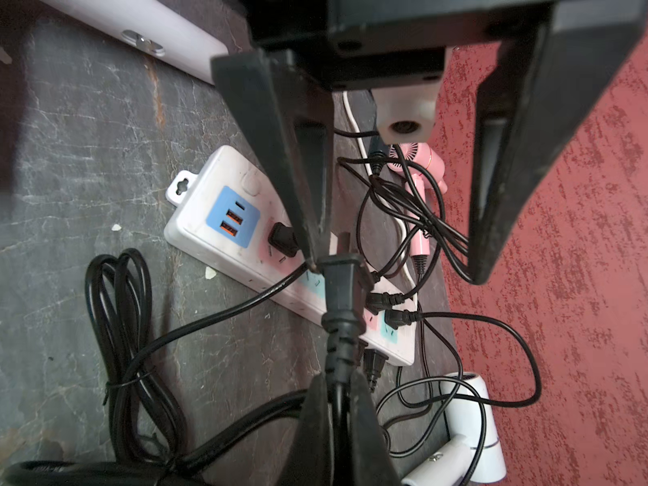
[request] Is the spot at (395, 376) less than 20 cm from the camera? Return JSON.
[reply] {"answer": false}
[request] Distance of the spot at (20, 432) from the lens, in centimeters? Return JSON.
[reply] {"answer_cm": 13.8}
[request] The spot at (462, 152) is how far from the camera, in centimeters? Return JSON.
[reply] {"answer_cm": 58.7}
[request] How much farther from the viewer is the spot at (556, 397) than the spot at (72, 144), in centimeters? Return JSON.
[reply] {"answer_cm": 24.1}
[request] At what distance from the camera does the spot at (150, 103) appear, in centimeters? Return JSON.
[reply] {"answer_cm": 21.2}
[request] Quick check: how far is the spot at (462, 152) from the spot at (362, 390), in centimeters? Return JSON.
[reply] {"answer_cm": 62.9}
